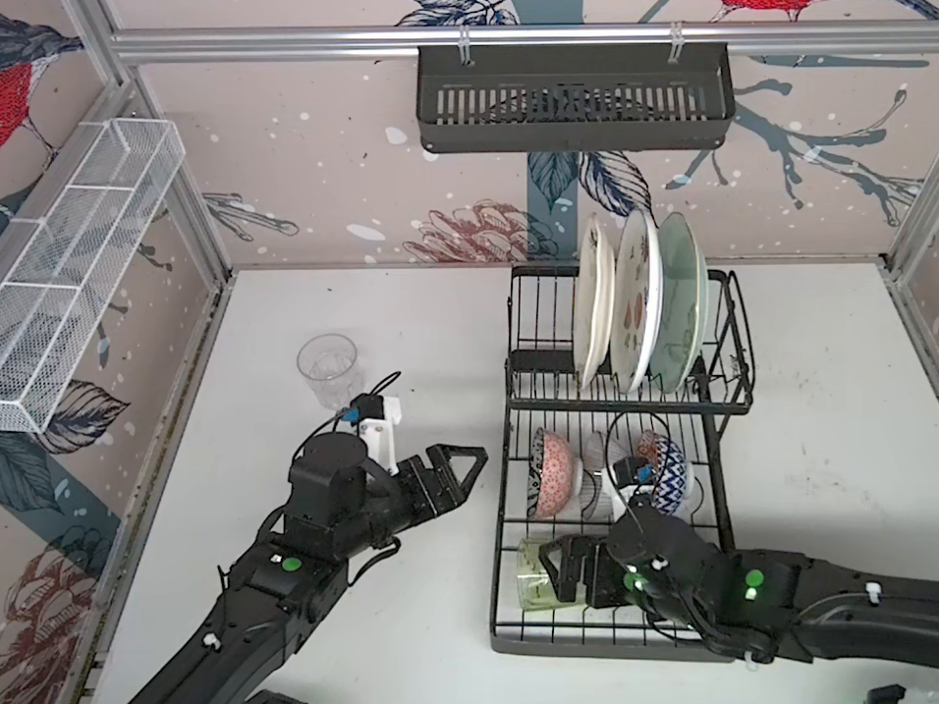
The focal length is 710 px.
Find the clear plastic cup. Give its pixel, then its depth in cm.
(332, 363), 106.7 cm
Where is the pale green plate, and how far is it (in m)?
(682, 333), 0.711 m
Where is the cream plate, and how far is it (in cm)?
(593, 304), 69.4 cm
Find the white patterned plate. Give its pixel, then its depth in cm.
(640, 339), 69.1 cm
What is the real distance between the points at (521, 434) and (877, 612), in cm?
54.4
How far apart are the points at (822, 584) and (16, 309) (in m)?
0.823
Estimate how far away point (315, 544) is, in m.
0.629
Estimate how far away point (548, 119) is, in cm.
107.2
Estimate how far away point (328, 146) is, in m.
1.106
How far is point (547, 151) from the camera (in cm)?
112.4
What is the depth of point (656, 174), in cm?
115.9
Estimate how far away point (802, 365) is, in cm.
109.2
